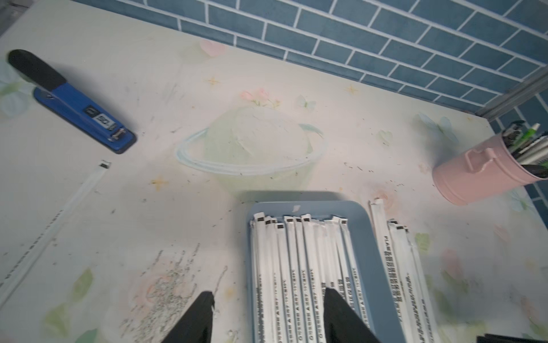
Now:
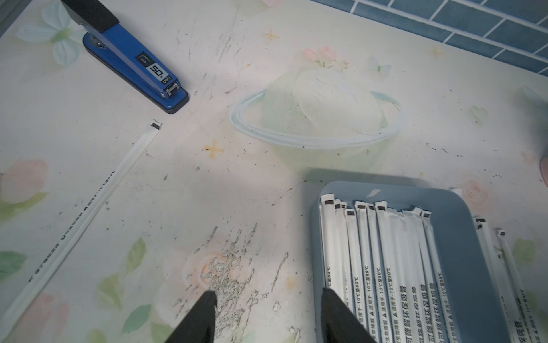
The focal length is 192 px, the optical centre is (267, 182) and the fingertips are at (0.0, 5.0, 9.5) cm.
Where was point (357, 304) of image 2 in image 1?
[285, 302]
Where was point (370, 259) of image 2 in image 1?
[297, 263]
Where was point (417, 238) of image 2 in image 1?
[335, 241]
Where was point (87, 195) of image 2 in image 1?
[34, 235]
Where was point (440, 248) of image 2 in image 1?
[355, 247]
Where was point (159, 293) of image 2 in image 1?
[105, 317]
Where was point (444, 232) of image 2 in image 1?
[357, 234]
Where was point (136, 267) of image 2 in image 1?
[82, 296]
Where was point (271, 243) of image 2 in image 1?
[211, 259]
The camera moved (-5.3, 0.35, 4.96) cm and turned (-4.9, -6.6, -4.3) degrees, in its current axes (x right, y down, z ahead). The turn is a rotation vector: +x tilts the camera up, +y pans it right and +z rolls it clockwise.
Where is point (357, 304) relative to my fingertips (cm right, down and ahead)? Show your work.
Same point in image 1: (285, 302)
Lens distortion: small
Without the rotation = (285, 302) rotated by (4.9, 6.6, 4.3) degrees = (298, 284)
Disparity in x = 298 - 357 = -59 px
Pixels from centre = 298 - 267 = 31 px
Depth = (focal length * move right - pixels from centre * move ahead) / disparity = (192 * (-5.3) - 31 * 4.96) / (-59) = (-1017.6 - 153.76) / (-59) = -1171.36 / (-59) = 19.9 cm
Right of the camera ≈ 9.2 cm
Down from the camera ≈ 11.8 cm
From the fingertips = (right, down, depth) - fingertips = (9.2, 11.8, 19.9) - (0.0, 5.0, 9.5) = (9.2, 6.8, 10.4) cm
Between the fingers? no
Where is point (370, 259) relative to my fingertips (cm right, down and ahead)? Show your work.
Same point in image 1: (297, 263)
Lens distortion: small
Without the rotation = (297, 263) rotated by (4.9, 6.6, 4.3) degrees = (313, 249)
Disparity in x = 313 - 370 = -57 px
Pixels from centre = 313 - 267 = 46 px
Depth = (focal length * move right - pixels from centre * move ahead) / disparity = (192 * (-5.3) - 46 * 4.96) / (-57) = (-1017.6 - 228.16) / (-57) = -1245.76 / (-57) = 21.9 cm
Right of the camera ≈ 11.7 cm
Down from the camera ≈ 8.1 cm
From the fingertips = (right, down, depth) - fingertips = (11.7, 8.1, 21.9) - (0.0, 5.0, 9.5) = (11.7, 3.1, 12.4) cm
Between the fingers? no
